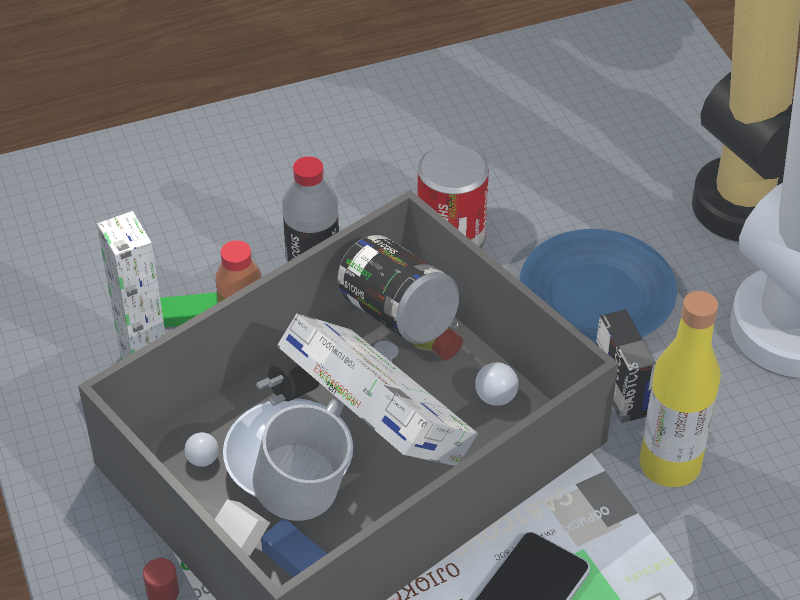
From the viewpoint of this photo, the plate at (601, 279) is 187 centimetres away.
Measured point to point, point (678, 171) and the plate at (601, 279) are 20 centimetres apart.
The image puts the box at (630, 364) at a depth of 169 centimetres.
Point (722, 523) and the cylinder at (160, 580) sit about 53 centimetres from each other.
